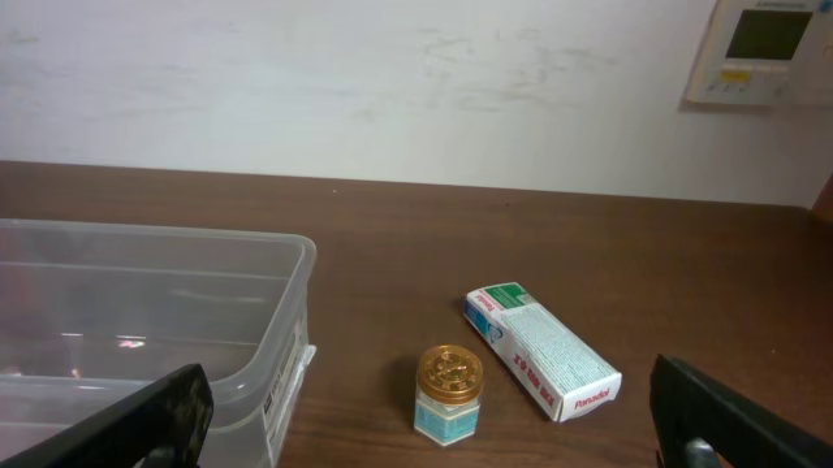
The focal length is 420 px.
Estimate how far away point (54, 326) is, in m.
0.323
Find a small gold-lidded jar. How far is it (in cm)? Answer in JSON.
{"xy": [449, 372], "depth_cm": 25.0}
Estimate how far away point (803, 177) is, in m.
0.596
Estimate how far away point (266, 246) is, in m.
0.279
